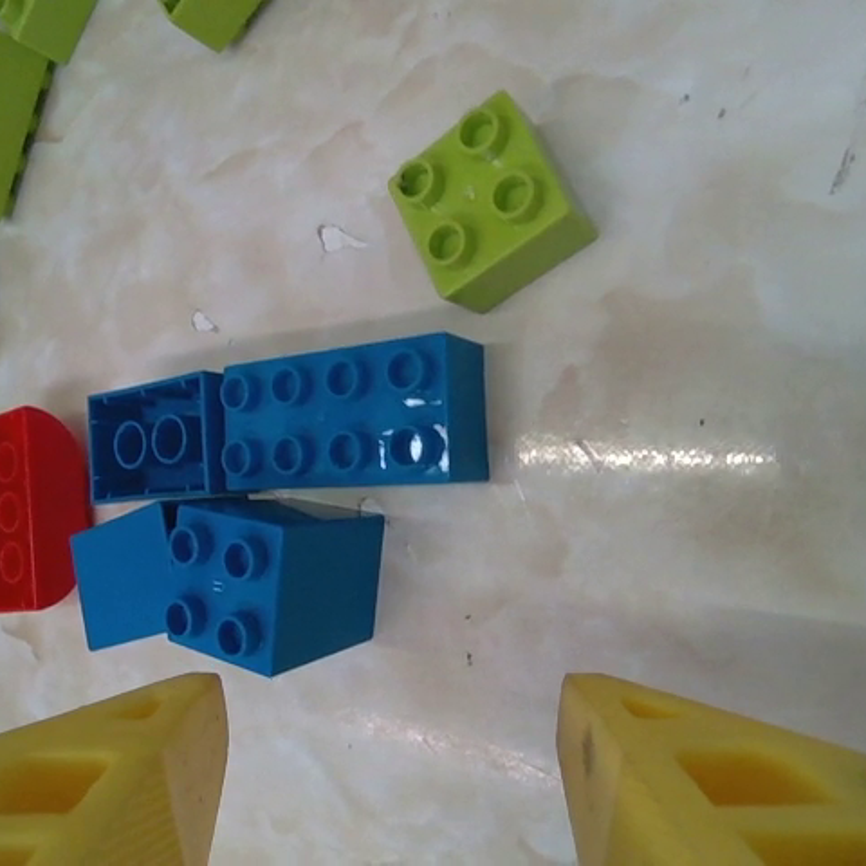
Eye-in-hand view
Would you mind estimating how wide the square lime brick at <489, 211> is, in cm? Answer: 3.1
between the square lime brick at <489, 211> and the red lego which is further from camera Answer: red lego
